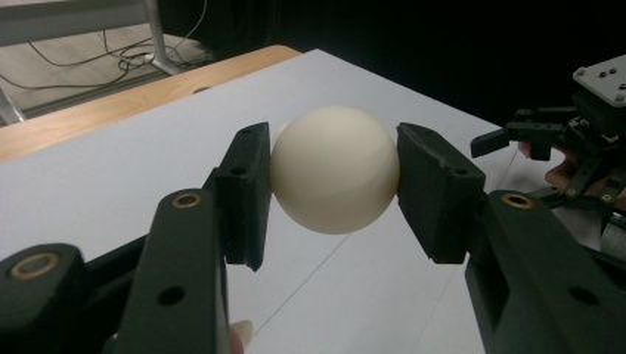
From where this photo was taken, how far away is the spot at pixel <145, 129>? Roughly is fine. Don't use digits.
thirty-eight centimetres
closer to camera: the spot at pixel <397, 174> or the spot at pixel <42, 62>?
the spot at pixel <397, 174>
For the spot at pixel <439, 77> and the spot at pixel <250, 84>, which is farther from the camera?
the spot at pixel <439, 77>
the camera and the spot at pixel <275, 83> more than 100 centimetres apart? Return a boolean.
false
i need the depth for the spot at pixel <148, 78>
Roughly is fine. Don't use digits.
one hundred eighty-four centimetres
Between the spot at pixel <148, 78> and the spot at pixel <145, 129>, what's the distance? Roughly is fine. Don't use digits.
one hundred seventy-two centimetres
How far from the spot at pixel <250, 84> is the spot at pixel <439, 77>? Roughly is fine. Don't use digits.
eighty centimetres
